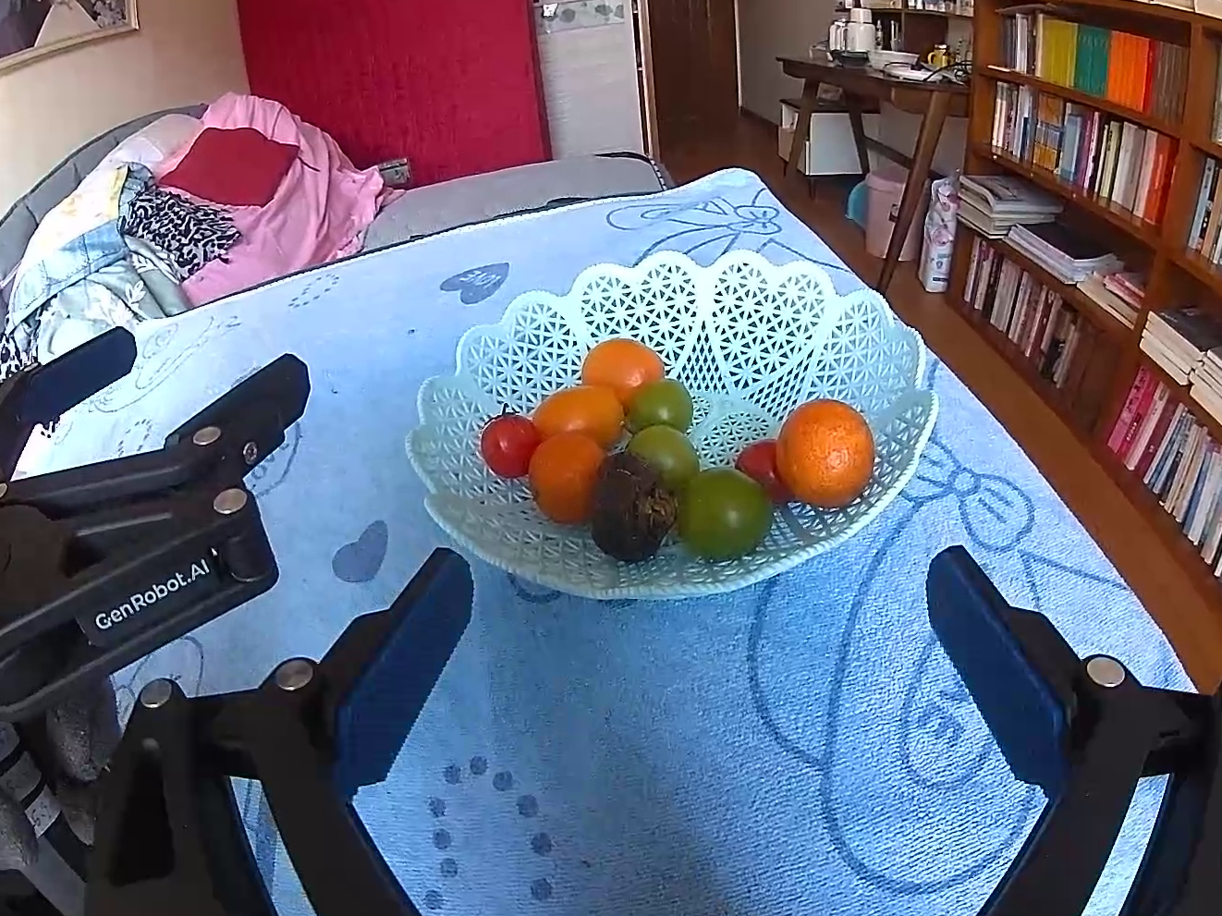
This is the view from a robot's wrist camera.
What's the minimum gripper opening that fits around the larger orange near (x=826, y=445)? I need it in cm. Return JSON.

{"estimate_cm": 3.5}

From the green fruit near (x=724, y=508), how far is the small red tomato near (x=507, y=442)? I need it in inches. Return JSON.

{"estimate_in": 3.9}

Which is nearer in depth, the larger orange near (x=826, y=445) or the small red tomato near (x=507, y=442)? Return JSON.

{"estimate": "larger orange"}

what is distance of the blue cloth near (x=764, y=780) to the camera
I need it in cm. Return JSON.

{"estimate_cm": 14.6}

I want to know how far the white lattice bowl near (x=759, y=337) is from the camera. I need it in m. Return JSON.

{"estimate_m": 0.302}

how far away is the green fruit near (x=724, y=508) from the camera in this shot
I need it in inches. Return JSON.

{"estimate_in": 7.8}

